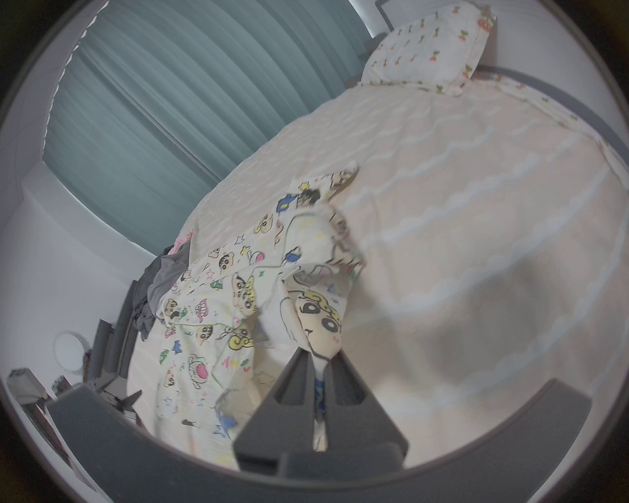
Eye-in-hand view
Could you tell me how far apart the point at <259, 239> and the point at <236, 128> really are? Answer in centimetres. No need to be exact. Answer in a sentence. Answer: The segment joining the point at <259, 239> and the point at <236, 128> has a length of 133 centimetres.
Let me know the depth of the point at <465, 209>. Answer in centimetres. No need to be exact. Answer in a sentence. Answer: Looking through the camera, the point at <465, 209> is about 13 centimetres away.
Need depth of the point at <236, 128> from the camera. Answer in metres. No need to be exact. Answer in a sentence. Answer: The point at <236, 128> sits 1.08 metres from the camera.
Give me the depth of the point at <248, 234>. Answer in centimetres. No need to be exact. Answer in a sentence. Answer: The point at <248, 234> has a depth from the camera of 33 centimetres.
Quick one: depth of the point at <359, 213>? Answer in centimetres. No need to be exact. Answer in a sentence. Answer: Looking through the camera, the point at <359, 213> is about 21 centimetres away.
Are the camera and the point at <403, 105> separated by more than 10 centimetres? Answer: Yep.
